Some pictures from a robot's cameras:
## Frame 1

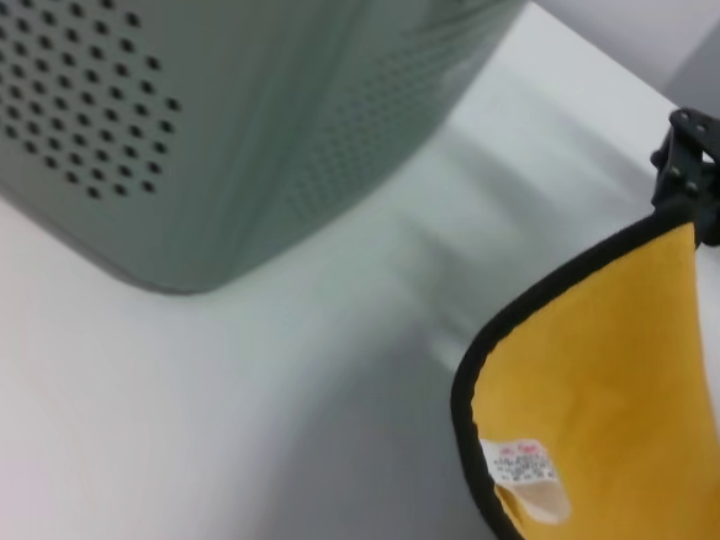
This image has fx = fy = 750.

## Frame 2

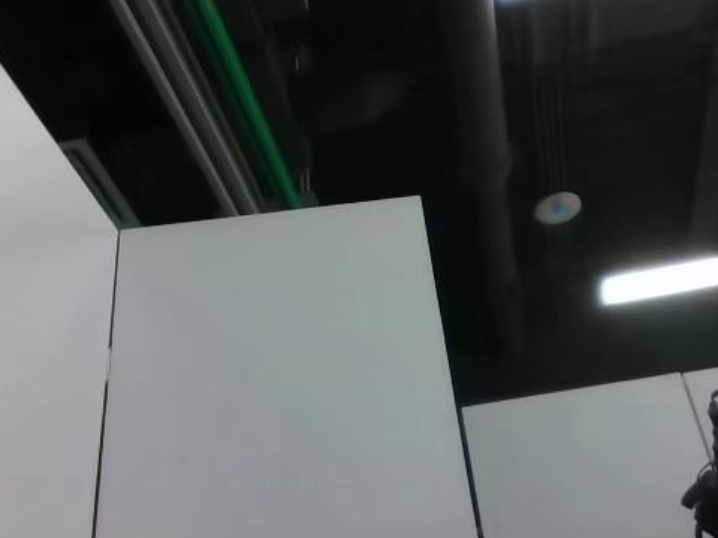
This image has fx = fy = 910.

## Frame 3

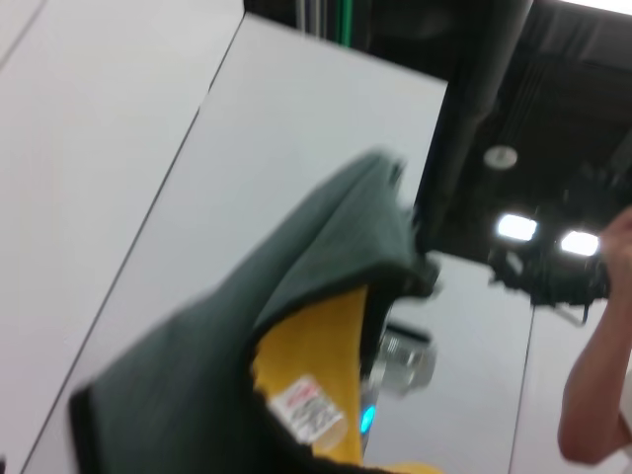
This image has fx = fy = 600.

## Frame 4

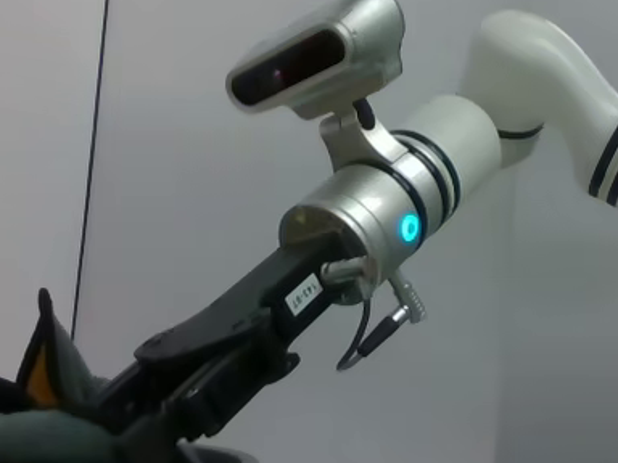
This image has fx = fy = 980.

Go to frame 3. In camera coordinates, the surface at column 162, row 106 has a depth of 0.846 m.
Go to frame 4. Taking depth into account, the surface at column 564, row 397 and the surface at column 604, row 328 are 0.111 m apart.
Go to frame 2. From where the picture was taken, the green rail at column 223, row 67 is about 2.270 m away.
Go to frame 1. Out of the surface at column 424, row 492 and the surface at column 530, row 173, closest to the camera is the surface at column 424, row 492.
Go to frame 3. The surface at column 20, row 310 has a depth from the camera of 0.689 m.
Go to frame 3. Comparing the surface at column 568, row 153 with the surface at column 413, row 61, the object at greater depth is the surface at column 568, row 153.
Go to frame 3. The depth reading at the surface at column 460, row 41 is 2.809 m.
